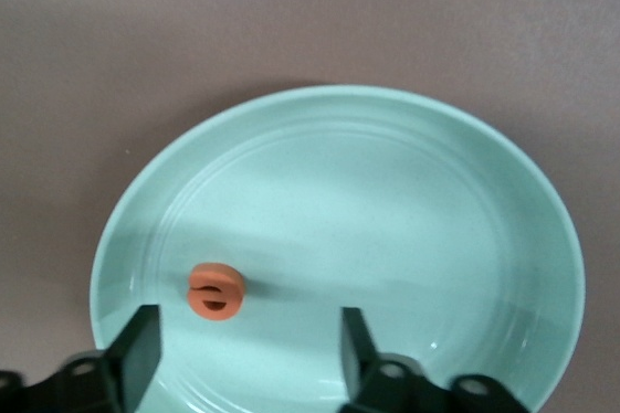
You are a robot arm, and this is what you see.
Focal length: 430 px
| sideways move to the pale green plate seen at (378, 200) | Right: 5.2 centimetres. |
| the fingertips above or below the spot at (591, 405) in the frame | Above. |
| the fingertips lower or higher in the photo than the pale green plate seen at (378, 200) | Lower. |
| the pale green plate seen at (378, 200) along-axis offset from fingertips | 2.0 centimetres. |
